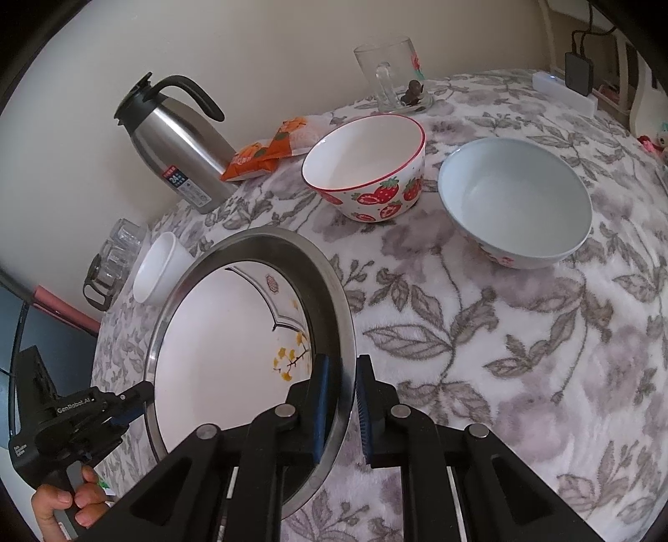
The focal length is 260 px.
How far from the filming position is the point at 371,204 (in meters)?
0.192

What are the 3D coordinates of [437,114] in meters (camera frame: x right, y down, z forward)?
(0.131, -0.238, 0.261)

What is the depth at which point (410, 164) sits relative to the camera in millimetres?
163

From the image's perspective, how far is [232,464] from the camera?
0.063 meters

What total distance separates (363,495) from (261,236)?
8.10 inches

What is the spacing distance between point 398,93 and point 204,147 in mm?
297

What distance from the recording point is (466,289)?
167mm

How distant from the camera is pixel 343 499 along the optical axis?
13.9 centimetres

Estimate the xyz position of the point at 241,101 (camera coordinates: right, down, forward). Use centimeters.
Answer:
(-18.7, -36.9, 36.4)

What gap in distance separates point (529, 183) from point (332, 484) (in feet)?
0.898

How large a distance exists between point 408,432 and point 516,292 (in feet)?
0.456

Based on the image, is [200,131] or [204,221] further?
[204,221]

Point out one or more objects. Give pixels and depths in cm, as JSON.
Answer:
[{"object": "strawberry bowl", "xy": [368, 166], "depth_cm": 26.2}, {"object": "flowery desk", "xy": [521, 333], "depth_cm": 13.8}, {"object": "pale blue bowl", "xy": [518, 204], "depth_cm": 15.7}, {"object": "steel jug", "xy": [175, 141], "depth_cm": 27.7}, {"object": "white plate", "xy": [225, 333], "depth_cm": 20.1}]

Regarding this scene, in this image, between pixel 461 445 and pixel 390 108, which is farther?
pixel 390 108

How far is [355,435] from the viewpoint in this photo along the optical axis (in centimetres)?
15.9

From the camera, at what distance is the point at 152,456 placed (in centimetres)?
23.1

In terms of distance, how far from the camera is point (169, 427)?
0.553 ft

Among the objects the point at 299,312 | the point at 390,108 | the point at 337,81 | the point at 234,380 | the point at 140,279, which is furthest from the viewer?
the point at 337,81
